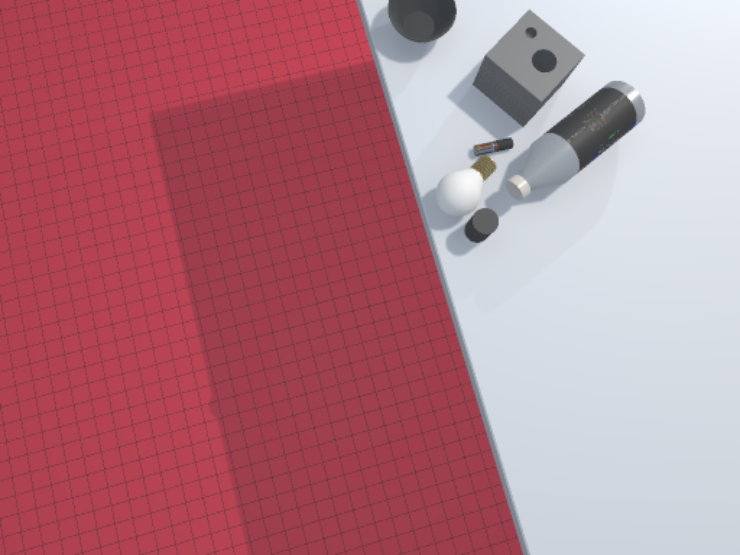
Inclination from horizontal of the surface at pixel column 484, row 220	0°
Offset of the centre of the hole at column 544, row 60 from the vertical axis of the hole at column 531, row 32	4.0 centimeters
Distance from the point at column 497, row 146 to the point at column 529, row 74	9.2 centimeters
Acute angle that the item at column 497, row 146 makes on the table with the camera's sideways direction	14°
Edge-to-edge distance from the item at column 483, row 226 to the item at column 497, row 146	8.2 centimeters
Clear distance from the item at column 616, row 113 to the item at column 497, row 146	2.1 centimeters
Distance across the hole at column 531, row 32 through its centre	1.5 centimeters
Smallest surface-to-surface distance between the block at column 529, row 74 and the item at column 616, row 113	2.8 centimeters
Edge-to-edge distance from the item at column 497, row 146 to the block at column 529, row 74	2.8 centimeters
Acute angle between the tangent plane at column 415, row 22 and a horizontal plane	0°
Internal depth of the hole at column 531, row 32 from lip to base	0.8 centimeters
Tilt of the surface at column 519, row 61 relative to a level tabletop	0°
